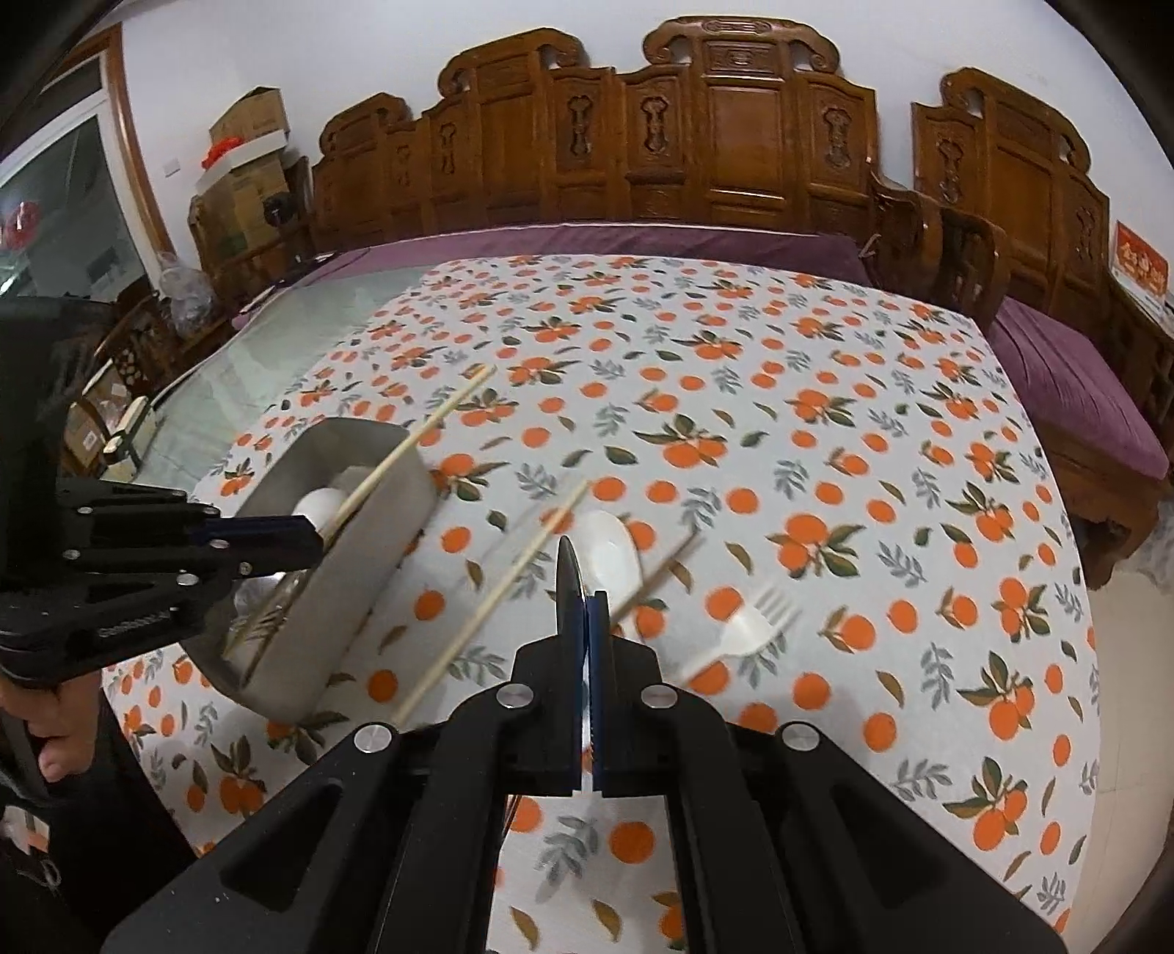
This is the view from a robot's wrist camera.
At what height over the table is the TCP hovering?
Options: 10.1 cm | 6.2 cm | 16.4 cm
10.1 cm

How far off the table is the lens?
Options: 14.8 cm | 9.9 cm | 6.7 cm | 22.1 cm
22.1 cm

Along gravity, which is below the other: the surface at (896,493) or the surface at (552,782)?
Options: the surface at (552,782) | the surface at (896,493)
the surface at (896,493)

